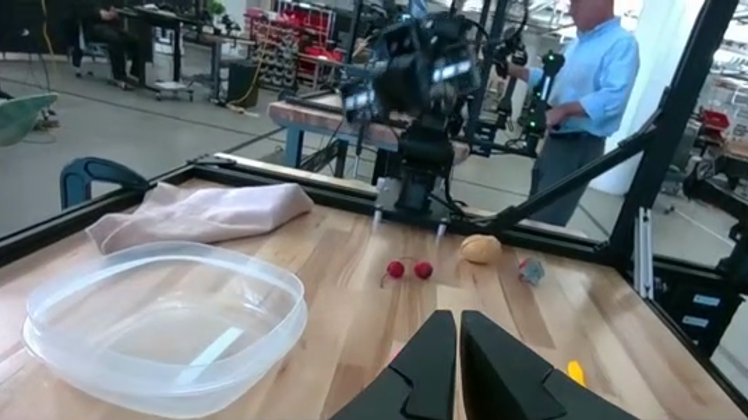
**You're trying to reach the container at pixel (163,325). Move left or right? Answer in a sentence.**
Relative to the end effector, the container at pixel (163,325) falls on the left.

